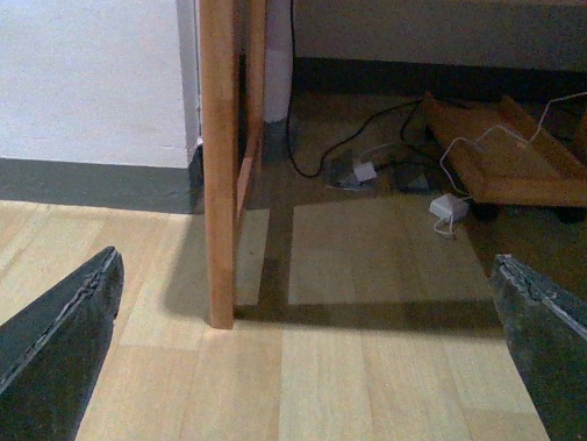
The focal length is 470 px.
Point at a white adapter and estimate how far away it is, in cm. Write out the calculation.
Position in the image: (446, 207)
Edges: (434, 200), (463, 216)
Apparent size = √((463 - 434)² + (216 - 200)²) = 33 px
Real size ≈ 6.6 cm
Distance from the camera = focal length × real size / apparent size = 470 × 6.6 / 33 = 94.0 cm
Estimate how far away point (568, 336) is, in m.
0.078
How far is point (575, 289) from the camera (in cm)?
81.4
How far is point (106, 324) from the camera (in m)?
0.092
